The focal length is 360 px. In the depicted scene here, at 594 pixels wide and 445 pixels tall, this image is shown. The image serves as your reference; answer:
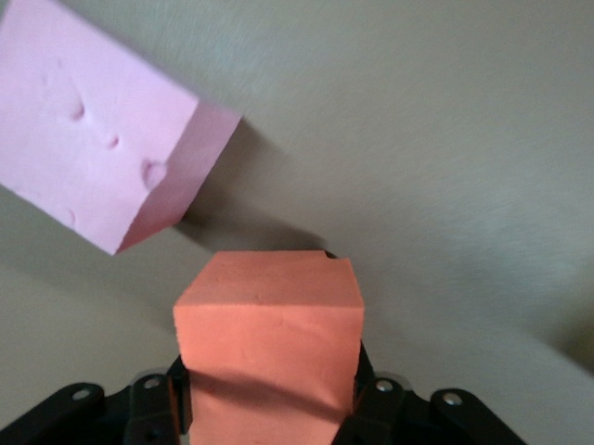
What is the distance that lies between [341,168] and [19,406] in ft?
0.746

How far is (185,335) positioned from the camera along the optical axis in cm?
12.0

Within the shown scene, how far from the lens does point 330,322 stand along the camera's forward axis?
11.7cm

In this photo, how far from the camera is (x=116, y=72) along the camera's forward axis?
0.355ft

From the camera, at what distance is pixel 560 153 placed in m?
0.164

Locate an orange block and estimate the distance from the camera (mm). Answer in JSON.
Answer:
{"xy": [269, 349], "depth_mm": 121}

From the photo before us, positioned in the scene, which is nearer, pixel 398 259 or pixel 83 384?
pixel 83 384

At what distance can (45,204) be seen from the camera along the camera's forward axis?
0.118 metres

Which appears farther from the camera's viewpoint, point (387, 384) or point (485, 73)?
point (485, 73)

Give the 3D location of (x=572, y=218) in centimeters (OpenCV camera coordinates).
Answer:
(13.1, -0.4, 17.1)

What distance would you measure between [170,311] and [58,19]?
13.6 centimetres

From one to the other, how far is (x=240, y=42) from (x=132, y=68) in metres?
0.066

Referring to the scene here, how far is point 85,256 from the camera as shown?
18.5 centimetres

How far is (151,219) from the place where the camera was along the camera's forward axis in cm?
13.6

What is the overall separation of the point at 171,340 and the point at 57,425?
4.05 inches

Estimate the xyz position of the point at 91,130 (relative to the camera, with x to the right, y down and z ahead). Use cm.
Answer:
(-6.6, -3.0, 11.3)

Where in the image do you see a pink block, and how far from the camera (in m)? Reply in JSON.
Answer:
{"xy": [93, 120], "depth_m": 0.112}

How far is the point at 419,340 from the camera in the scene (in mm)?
189

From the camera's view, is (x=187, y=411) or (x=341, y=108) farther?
(x=341, y=108)
